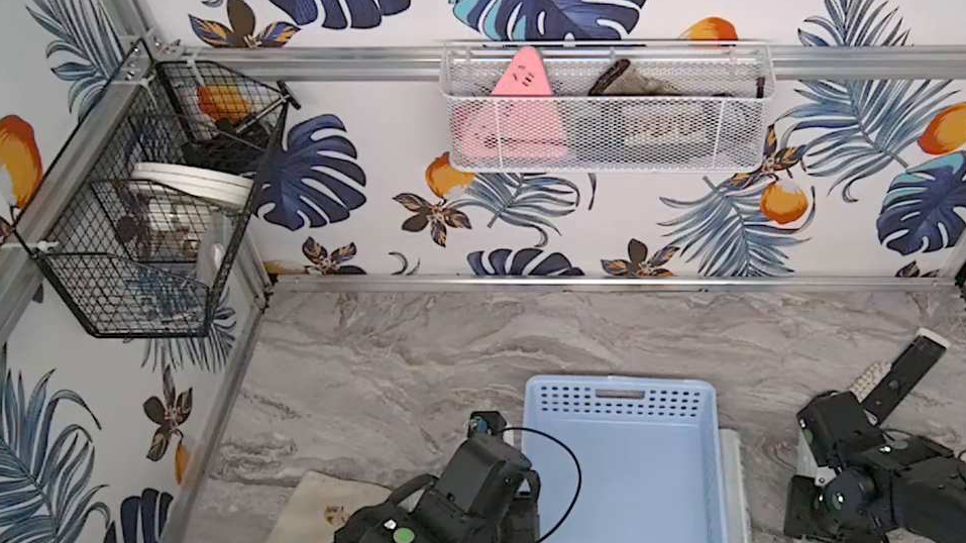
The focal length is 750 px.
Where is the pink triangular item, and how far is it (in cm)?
(518, 121), 88.5 cm
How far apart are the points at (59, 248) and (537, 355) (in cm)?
61.3
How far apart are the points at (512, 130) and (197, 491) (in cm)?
65.4
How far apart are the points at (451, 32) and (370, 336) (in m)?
0.464
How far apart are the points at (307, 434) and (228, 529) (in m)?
0.159
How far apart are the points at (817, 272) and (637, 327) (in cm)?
34.4
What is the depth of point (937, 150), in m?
1.088
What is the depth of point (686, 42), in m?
0.957
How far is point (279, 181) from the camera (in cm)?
113.0
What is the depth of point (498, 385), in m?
1.111
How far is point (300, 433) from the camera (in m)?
1.062
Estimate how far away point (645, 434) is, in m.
1.051
